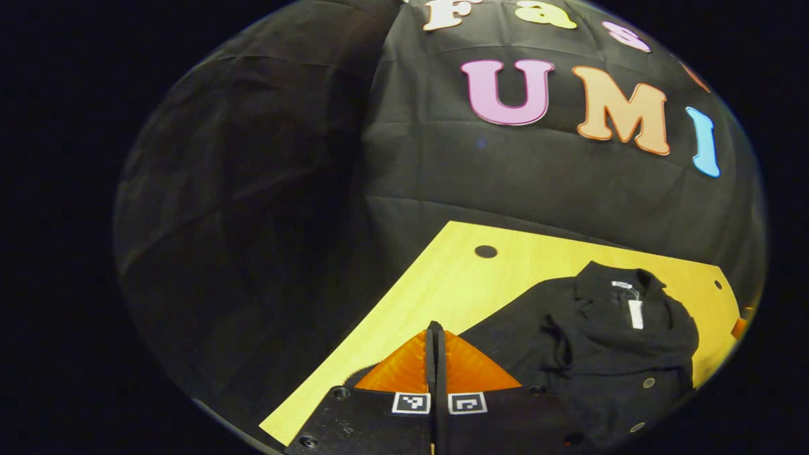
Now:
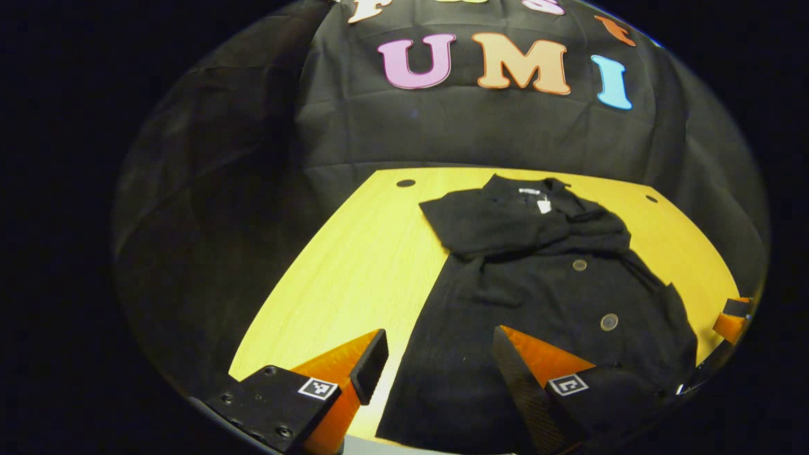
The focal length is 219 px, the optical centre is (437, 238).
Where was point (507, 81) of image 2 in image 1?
[609, 133]
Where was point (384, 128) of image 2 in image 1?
[463, 167]
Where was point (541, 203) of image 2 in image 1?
[632, 304]
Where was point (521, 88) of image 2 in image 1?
[622, 142]
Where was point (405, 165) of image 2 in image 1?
[483, 219]
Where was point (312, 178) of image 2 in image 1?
[373, 208]
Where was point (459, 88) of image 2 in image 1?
[553, 133]
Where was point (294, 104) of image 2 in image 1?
[362, 120]
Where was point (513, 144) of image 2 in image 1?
[603, 209]
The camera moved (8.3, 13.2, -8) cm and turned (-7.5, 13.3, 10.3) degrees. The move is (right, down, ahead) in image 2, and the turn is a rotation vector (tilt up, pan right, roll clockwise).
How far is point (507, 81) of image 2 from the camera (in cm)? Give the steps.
Match in image 1: (609, 133)
Lens distortion: too large to triangulate
Estimated depth ≈ 55.7 cm
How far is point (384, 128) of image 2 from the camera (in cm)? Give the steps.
Match in image 1: (463, 167)
Lens distortion: too large to triangulate
Estimated depth ≈ 76.0 cm
